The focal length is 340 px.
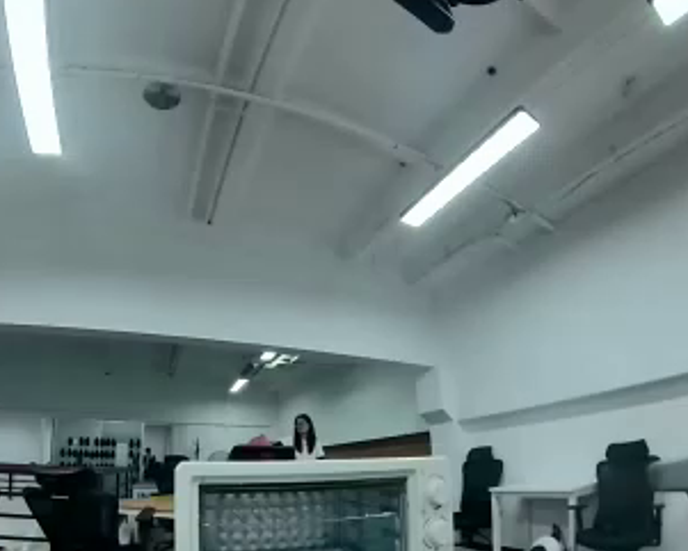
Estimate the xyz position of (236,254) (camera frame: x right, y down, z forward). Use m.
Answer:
(-0.970, -0.218, 3.155)

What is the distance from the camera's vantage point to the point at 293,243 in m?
3.516

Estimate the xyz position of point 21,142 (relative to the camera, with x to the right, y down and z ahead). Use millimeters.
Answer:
(-2257, -1204, 1974)

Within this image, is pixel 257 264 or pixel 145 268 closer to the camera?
pixel 145 268

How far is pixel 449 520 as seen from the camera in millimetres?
438

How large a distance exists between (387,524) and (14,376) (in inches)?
174.72

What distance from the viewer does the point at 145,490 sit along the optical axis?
8.903ft

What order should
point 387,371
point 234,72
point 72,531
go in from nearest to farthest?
point 72,531, point 234,72, point 387,371

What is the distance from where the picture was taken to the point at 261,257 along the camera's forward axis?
3277 millimetres

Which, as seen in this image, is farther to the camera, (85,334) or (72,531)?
(85,334)

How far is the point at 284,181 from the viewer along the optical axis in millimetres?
2980

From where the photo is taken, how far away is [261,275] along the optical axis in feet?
10.479

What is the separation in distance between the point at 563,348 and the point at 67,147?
4.206 m

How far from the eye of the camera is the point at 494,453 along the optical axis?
3043mm

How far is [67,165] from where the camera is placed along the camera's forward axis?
2301 millimetres

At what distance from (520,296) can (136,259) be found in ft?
11.274

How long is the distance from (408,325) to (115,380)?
11.209 feet

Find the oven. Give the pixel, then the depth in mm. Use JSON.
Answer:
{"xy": [314, 524], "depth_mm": 564}
